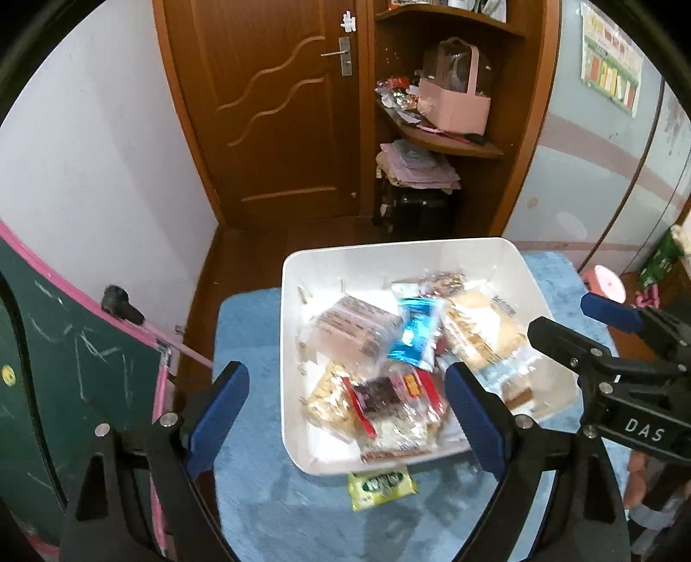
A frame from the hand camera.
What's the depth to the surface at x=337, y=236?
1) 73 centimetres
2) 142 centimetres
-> 2
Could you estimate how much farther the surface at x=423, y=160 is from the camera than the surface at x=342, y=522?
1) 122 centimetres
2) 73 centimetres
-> 2
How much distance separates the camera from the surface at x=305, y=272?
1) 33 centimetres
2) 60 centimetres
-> 1
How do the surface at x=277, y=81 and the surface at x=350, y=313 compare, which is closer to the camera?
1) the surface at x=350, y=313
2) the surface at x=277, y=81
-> 1
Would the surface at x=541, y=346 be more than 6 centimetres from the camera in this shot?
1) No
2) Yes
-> 2
